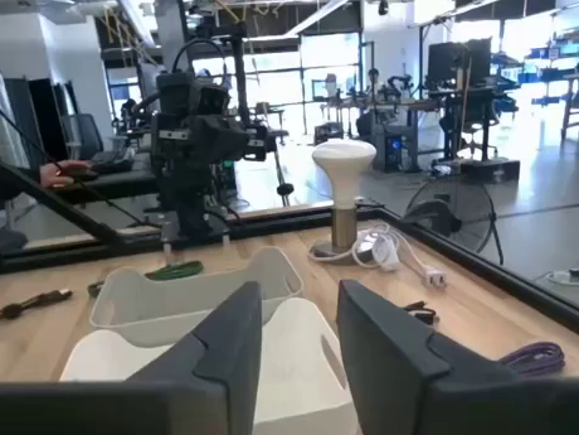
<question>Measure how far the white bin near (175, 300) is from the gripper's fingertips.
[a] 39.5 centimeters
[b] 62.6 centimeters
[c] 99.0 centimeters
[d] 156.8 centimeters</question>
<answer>a</answer>
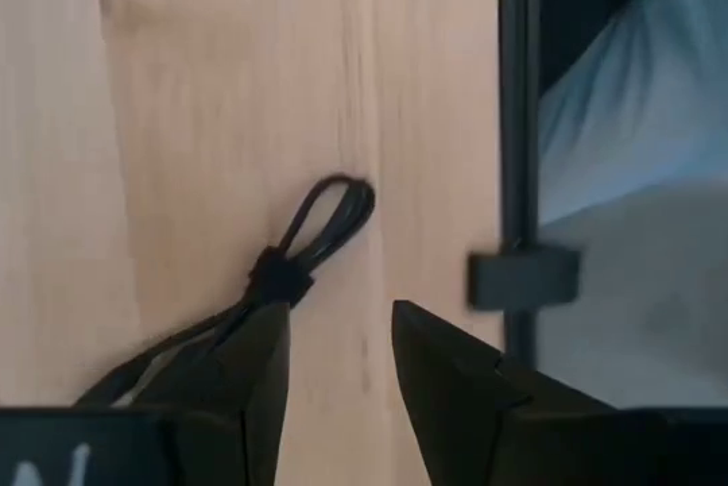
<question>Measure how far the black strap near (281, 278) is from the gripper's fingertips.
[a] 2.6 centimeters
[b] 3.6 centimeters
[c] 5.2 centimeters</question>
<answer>c</answer>
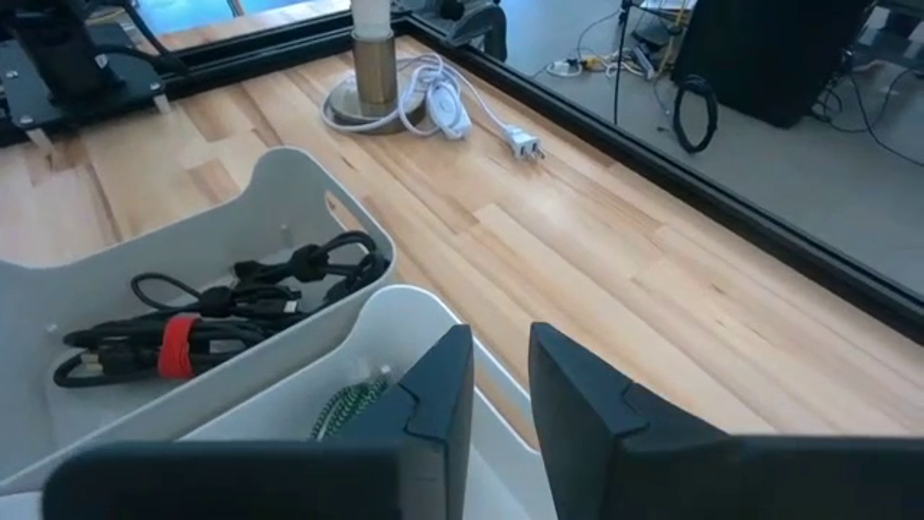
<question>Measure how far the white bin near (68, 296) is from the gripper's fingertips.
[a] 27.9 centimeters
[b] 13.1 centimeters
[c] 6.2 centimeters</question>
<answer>a</answer>
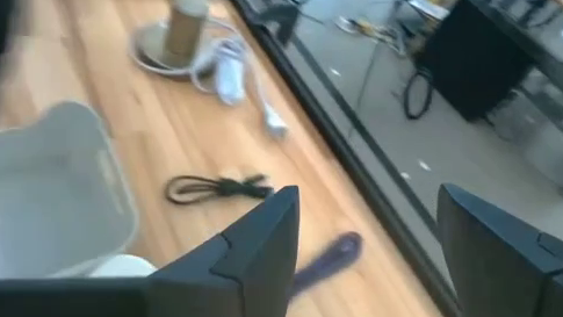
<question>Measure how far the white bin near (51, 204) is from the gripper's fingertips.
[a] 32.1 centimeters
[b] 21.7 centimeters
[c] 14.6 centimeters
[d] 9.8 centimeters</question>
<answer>a</answer>
